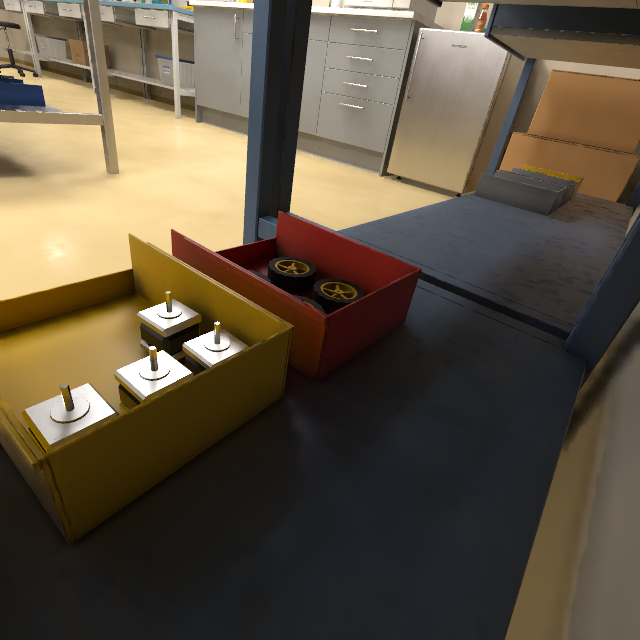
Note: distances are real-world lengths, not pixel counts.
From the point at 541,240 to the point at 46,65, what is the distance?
837.9 cm

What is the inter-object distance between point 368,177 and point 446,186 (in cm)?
51.6

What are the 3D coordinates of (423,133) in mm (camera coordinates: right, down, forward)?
(648, -1167, 2397)

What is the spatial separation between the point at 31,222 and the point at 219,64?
2803mm

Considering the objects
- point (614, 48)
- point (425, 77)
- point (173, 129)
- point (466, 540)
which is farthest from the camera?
point (173, 129)

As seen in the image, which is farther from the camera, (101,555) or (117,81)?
(117,81)

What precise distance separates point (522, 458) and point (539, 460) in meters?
0.015

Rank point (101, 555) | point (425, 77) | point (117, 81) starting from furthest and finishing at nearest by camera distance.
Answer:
point (117, 81) > point (425, 77) > point (101, 555)

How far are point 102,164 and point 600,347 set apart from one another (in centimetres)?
212.1

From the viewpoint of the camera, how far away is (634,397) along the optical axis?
1.123 ft

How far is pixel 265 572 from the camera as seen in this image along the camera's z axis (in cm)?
22.3

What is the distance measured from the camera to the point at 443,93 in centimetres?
225.3

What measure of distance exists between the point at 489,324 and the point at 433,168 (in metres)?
2.190

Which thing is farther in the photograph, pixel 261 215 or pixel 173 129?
pixel 173 129

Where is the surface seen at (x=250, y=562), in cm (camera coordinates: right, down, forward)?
(-4.1, 14.3, 22.6)

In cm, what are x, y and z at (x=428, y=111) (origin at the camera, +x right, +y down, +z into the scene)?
(66.2, -127.2, 233.7)

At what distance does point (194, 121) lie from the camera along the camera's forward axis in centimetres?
370.7

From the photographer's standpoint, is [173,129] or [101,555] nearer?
[101,555]

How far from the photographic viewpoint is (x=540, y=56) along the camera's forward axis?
5.095ft

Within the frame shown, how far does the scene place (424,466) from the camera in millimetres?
304

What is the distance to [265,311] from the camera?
0.324 m

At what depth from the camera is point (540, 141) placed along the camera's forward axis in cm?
203.2

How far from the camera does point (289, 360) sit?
38.5 cm
